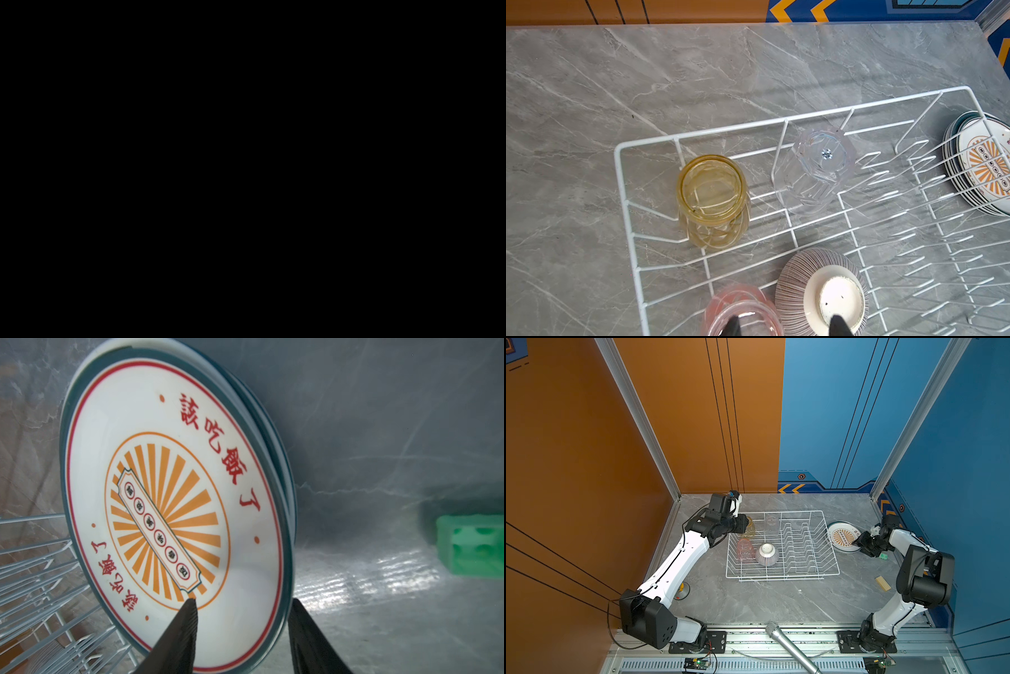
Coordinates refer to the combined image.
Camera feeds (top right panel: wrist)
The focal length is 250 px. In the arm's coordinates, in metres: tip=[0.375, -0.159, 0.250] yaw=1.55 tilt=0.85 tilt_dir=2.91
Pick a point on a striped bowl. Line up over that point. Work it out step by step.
Striped bowl: pixel (821, 296)
Spot straight below the gripper: (746, 309)
Gap right in the picture ≈ 0.077 m
Gap up in the picture ≈ 0.008 m
Picture right, in the arm's axes = (cos(yaw), sin(yaw)) = (cos(1.55), sin(1.55)) = (0.021, 1.000)
Picture up, in the arm's axes = (-sin(yaw), cos(yaw)) = (-1.000, 0.021)
Move = gap right · picture right + gap up · picture up = 0.077 · (0.021, 1.000) + 0.008 · (-1.000, 0.021) = (-0.006, 0.077) m
New position = tip + move = (0.375, -0.159) + (-0.006, 0.077) = (0.369, -0.082) m
Length of the move = √((-0.006)² + 0.077²) = 0.077 m
Lined up already (within 0.02 m)? 0.077 ≥ 0.02, so no
